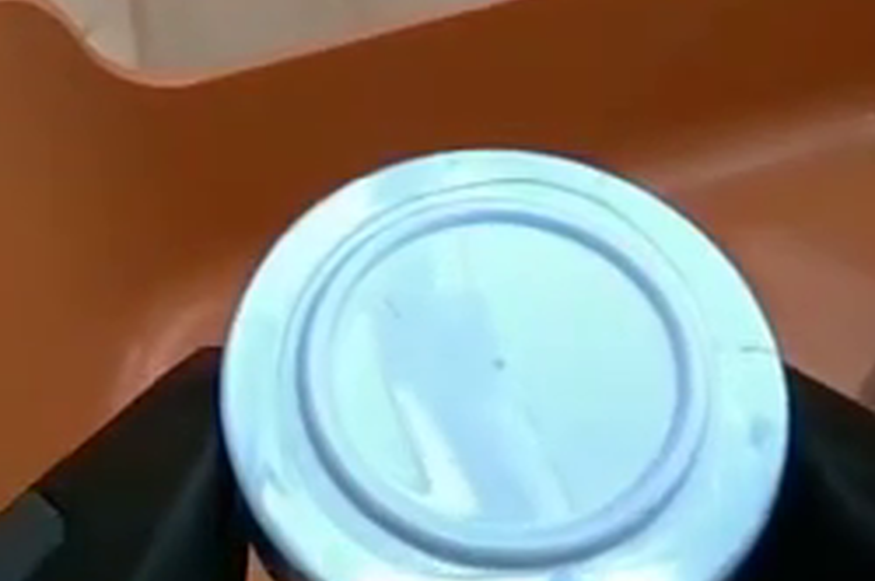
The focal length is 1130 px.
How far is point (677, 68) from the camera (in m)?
0.208
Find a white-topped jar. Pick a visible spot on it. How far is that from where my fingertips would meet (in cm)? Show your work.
Where the fingertips would meet: at (493, 392), depth ≈ 10.9 cm
White-topped jar: at (505, 404), depth ≈ 8.5 cm
Forward = object depth - fingertip depth = 8.5 - 10.9 = -2.4 cm
Right of the fingertips ≈ -0.1 cm
Down from the fingertips ≈ -0.3 cm
Straight-line distance = √(forward² + right² + down²) = √((-2.4)² + (-0.1)² + (-0.3)²) = 2.4 cm
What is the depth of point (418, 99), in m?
0.200
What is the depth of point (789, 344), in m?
0.199
